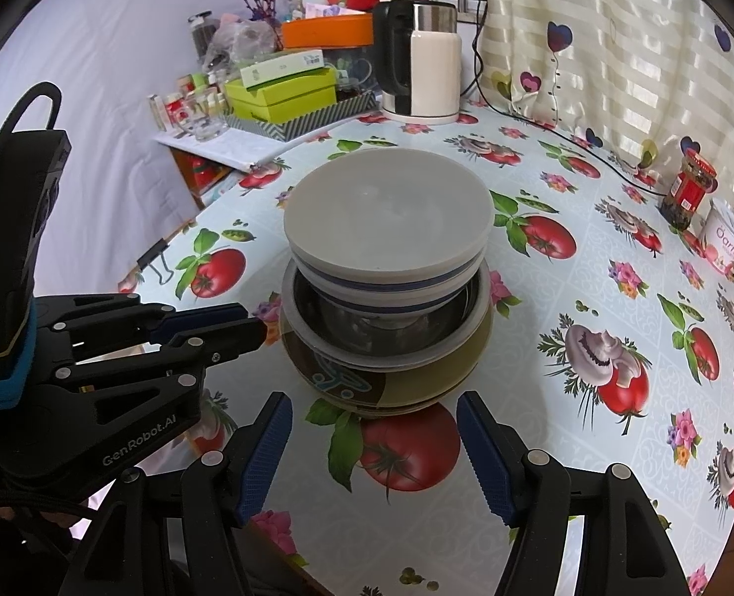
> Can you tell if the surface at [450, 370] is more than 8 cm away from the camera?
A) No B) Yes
B) Yes
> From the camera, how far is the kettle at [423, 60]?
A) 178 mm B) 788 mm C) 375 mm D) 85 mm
C) 375 mm
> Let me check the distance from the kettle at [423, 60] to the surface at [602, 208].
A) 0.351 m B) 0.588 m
A) 0.351 m
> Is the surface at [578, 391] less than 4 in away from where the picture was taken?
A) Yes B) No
B) No
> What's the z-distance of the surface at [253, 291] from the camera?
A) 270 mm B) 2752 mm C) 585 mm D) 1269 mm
A) 270 mm
